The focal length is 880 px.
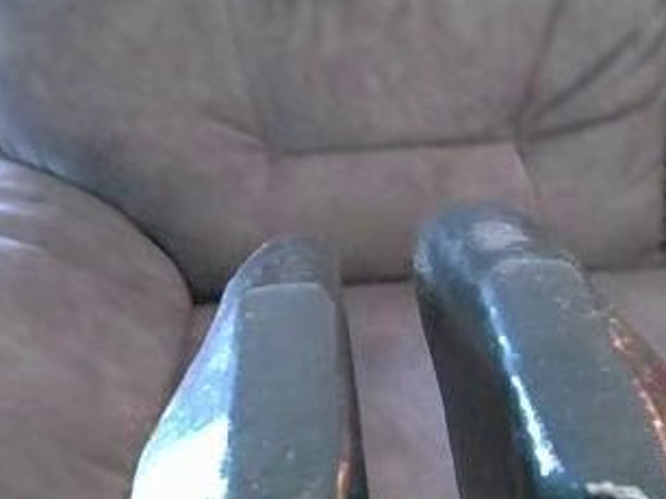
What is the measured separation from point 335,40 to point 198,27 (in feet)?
0.386

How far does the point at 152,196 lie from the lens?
0.764 meters

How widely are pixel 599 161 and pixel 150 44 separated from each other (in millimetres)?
408

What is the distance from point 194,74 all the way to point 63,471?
1.271 ft

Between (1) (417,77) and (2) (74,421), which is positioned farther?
(1) (417,77)

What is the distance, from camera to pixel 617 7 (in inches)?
30.92

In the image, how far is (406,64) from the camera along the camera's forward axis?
76.4 centimetres

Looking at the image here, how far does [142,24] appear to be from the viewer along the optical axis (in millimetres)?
751

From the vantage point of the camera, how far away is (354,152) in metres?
0.767

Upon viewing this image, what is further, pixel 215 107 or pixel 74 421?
pixel 215 107

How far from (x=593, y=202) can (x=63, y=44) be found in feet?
1.589

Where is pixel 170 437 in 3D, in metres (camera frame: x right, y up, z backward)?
(-0.014, -0.016, -0.071)

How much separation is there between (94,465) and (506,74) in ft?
1.589

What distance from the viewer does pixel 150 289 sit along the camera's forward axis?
28.30 inches

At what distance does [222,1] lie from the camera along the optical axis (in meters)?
0.756

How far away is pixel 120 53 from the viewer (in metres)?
0.750

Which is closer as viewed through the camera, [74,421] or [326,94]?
[74,421]

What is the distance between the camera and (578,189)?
78.9cm

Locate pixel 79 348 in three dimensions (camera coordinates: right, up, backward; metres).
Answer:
(-0.172, -0.067, -0.580)

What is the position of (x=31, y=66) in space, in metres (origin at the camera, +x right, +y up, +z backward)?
(-0.262, 0.159, -0.755)

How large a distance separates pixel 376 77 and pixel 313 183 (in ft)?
0.347
